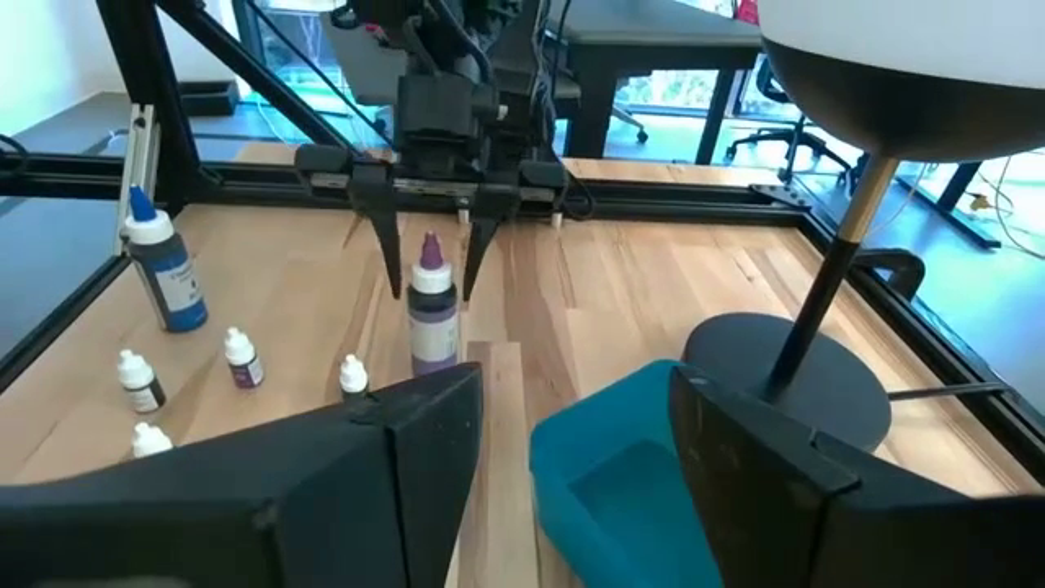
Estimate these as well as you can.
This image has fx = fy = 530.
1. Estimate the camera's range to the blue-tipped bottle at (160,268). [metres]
0.382 m
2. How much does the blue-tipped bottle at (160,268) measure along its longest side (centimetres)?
10.9 cm
